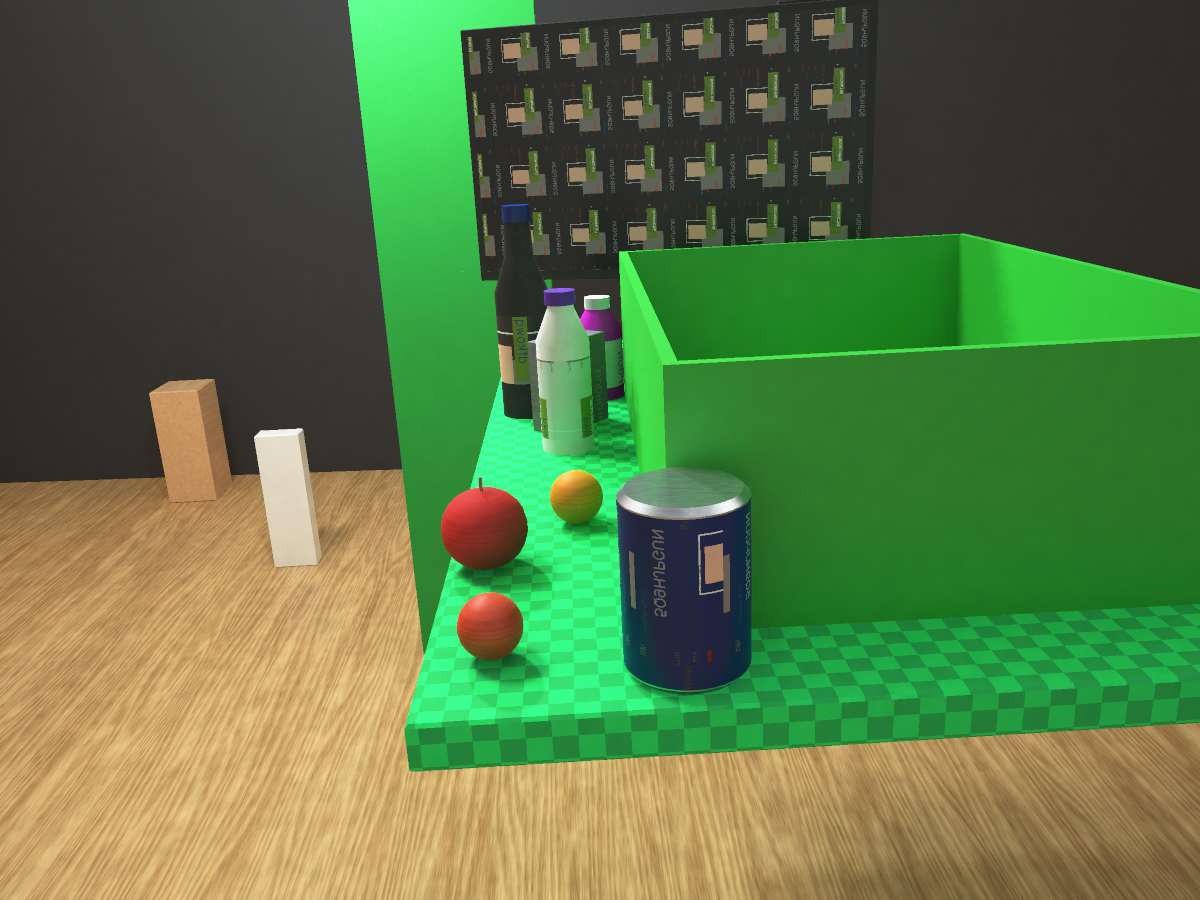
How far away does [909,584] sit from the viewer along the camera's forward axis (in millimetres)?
603

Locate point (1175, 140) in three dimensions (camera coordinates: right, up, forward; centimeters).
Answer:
(191.6, 103.0, 327.0)

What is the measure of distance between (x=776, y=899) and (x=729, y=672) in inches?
46.70

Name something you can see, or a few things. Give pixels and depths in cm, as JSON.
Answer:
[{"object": "ball", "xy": [576, 496], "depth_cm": 76.8}, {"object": "monitor", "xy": [673, 131], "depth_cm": 120.6}]

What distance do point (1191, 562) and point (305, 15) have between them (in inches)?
131.26

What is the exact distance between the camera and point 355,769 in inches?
76.01

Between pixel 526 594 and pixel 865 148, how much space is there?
760mm

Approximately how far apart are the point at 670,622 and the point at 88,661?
2319mm

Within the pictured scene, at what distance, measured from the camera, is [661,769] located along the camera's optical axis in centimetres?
188.3

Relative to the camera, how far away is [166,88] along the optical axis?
3.344m

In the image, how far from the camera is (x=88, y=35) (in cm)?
330.2

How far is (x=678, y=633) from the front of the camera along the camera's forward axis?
527 millimetres

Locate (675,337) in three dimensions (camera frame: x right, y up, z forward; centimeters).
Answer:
(8.9, 13.2, 115.3)

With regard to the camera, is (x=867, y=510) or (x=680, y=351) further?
(x=680, y=351)

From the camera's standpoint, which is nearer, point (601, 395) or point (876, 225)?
point (601, 395)

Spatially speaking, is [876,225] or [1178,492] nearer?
[1178,492]

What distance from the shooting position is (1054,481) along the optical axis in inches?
23.05

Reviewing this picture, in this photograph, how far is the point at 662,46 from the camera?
1.179 metres
